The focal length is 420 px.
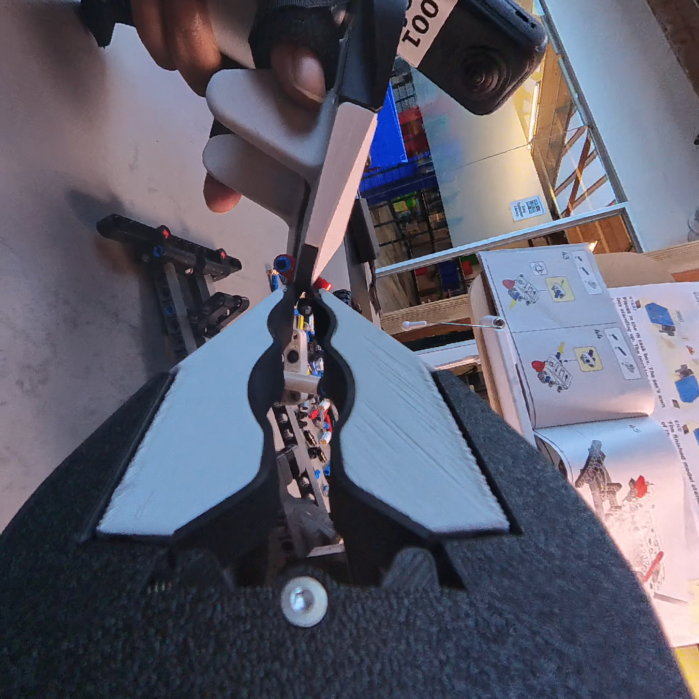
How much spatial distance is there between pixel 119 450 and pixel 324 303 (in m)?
0.070

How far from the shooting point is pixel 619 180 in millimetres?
3991

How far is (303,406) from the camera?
1.067 ft

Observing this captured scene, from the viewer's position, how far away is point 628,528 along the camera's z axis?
392mm

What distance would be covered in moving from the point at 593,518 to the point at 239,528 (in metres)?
0.057

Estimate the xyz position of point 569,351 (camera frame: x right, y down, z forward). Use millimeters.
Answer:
(214, -1, 442)

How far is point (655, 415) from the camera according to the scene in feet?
1.472

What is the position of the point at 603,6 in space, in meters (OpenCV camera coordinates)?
(2.560, -3.544, 4.439)

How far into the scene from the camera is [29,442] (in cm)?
11.9

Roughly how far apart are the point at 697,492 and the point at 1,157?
56.7 cm

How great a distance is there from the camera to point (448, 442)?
82mm

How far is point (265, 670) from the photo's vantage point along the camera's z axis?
0.152 ft

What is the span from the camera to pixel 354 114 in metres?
0.140

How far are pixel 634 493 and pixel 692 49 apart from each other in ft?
17.911

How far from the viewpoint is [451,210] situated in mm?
4458

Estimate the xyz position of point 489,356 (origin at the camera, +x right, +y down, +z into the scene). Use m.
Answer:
(0.137, 0.005, 0.441)

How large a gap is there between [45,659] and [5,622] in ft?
0.037

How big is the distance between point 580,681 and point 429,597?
1.7 centimetres
